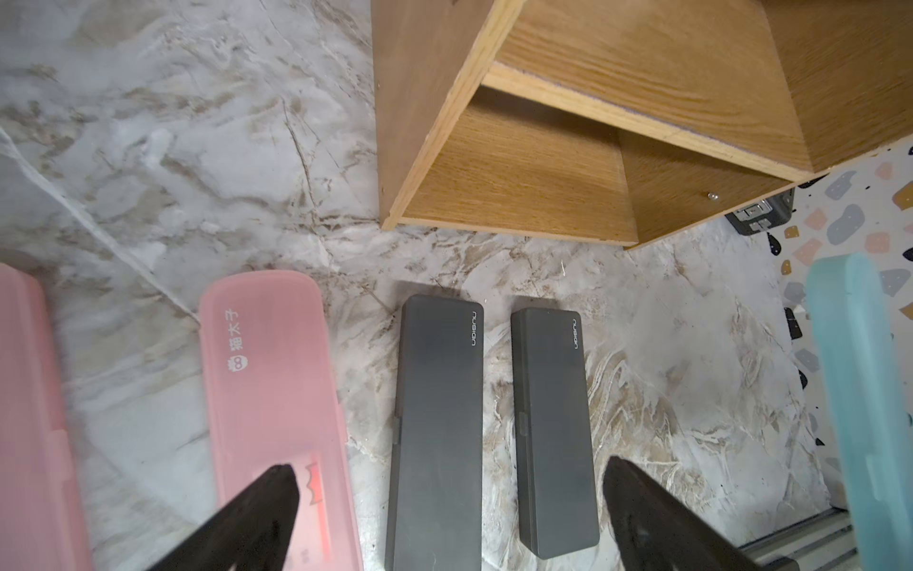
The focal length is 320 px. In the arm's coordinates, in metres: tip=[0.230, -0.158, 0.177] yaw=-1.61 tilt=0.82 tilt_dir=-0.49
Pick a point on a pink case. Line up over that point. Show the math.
Pink case: pixel (277, 421)
Going straight down, the gripper lands at: (357, 421)
Error right in the picture ≈ -0.053 m
Error up in the picture ≈ 0.005 m
Picture right, in the arm's axes = (cos(yaw), sin(yaw)) = (cos(-1.61), sin(-1.61)) = (-0.039, -0.999)
Picture up, in the arm's axes = (-sin(yaw), cos(yaw)) = (0.999, -0.039)
Move = error right × picture right + error up × picture up = -0.053 × (-0.039, -0.999) + 0.005 × (0.999, -0.039) = (0.007, 0.053) m
New position = tip + move = (0.230, -0.158) + (0.007, 0.053) = (0.237, -0.105) m
Length of the move = √(0.007² + 0.053²) = 0.053 m
Lined up already (within 0.02 m)? 0.053 ≥ 0.02, so no
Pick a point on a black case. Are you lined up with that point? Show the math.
Black case: pixel (556, 480)
Going straight down, the gripper lands at: (357, 421)
Error right in the picture ≈ 0.164 m
Error up in the picture ≈ -0.050 m
Picture right, in the arm's axes = (cos(yaw), sin(yaw)) = (cos(-1.61), sin(-1.61)) = (-0.039, -0.999)
Picture up, in the arm's axes = (-sin(yaw), cos(yaw)) = (0.999, -0.039)
Move = error right × picture right + error up × picture up = 0.164 × (-0.039, -0.999) + (-0.050) × (0.999, -0.039) = (-0.056, -0.162) m
New position = tip + move = (0.230, -0.158) + (-0.056, -0.162) = (0.174, -0.320) m
Length of the move = √((-0.056)² + (-0.162)²) = 0.171 m
Lined up (within 0.02 m)? 0.171 ≥ 0.02, so no
